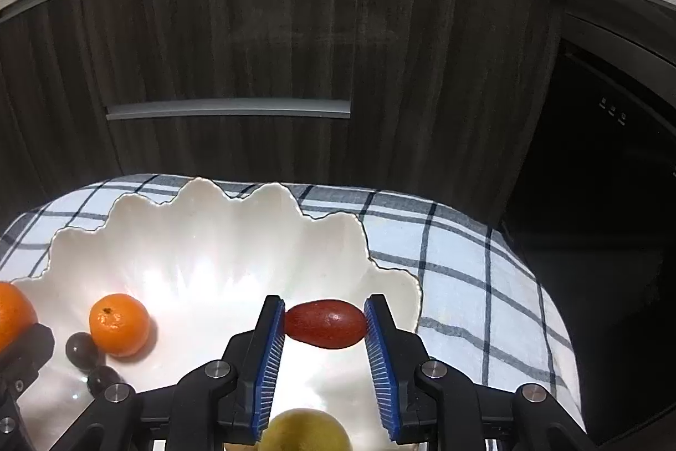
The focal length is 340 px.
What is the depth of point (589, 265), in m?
0.44
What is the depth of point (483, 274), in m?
0.26
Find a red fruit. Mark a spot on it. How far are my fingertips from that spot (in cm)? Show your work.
Where the fingertips would meet: at (326, 307), depth ~ 12.9 cm
Red fruit: at (326, 323), depth ~ 10.9 cm
Forward = object depth - fingertip depth = 10.9 - 12.9 = -2.0 cm
Right of the fingertips ~ 0.0 cm
Down from the fingertips ~ 0.0 cm
Distance = sqrt(forward**2 + right**2 + down**2) = sqrt((-2.0)**2 + 0.0**2 + 0.0**2) = 2.0 cm
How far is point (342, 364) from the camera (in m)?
0.20
